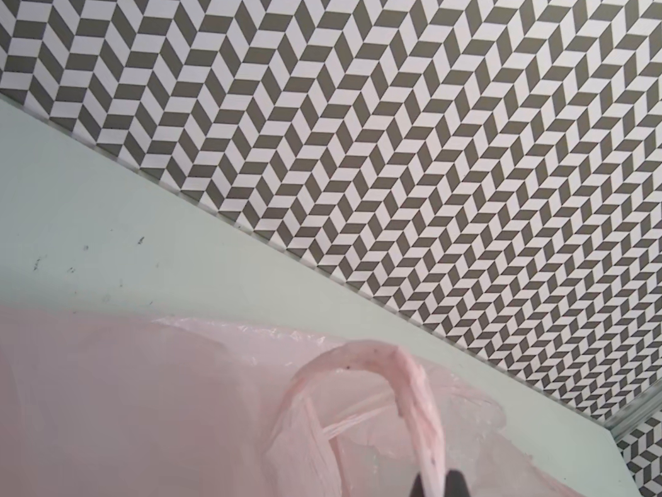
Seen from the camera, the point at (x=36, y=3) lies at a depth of 0.511 meters.
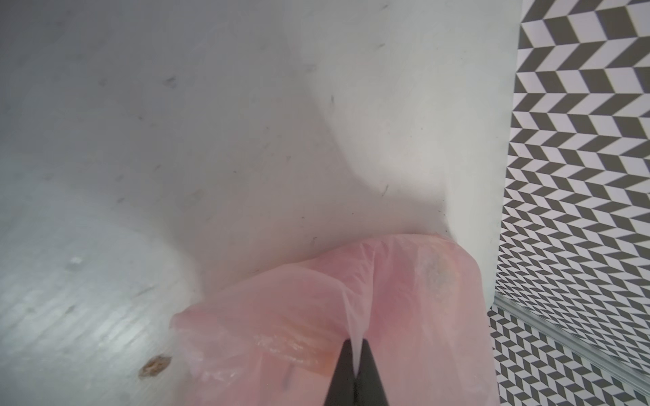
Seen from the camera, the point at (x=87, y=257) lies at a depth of 0.080 meters.
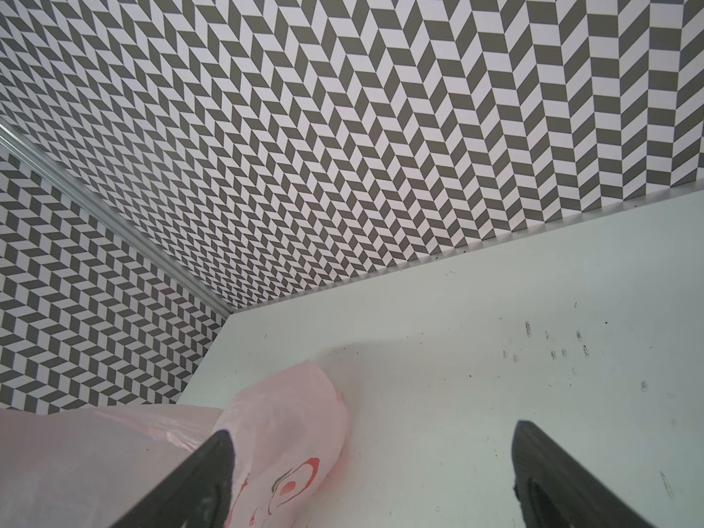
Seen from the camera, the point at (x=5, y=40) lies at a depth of 0.454 meters.
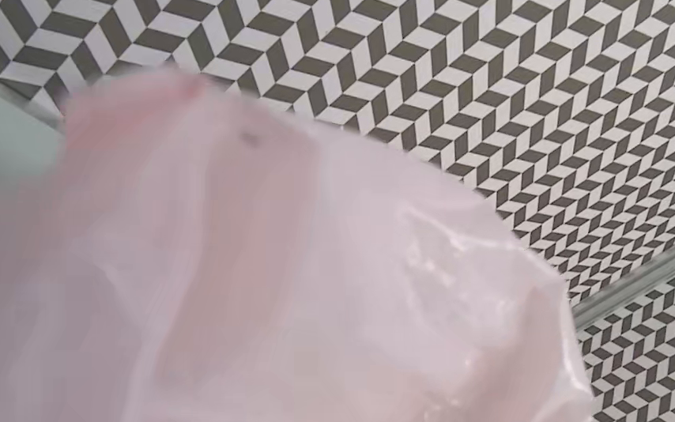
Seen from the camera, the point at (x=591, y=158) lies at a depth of 0.662 meters.
